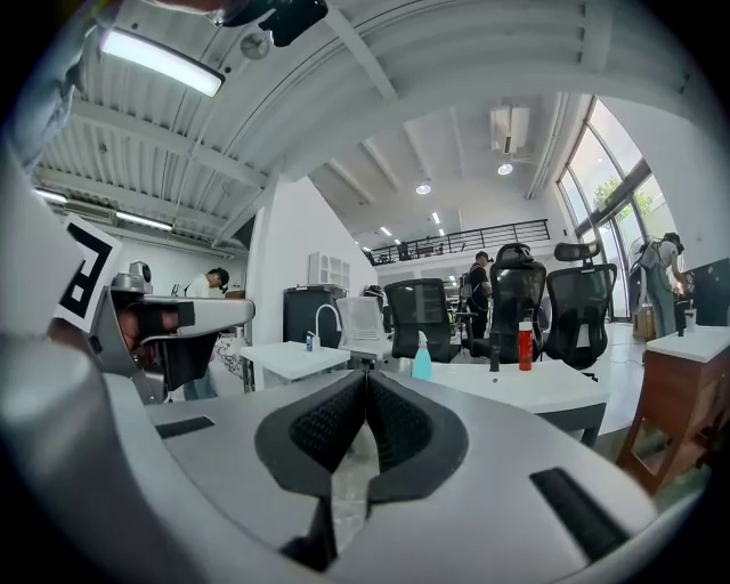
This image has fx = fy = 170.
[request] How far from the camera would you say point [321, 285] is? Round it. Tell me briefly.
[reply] About 1.6 metres.
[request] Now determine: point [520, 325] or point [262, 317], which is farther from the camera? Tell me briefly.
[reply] Point [262, 317] is the farther one.
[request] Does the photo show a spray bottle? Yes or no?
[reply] yes
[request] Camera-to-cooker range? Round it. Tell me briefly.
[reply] There isn't a cooker in this view.
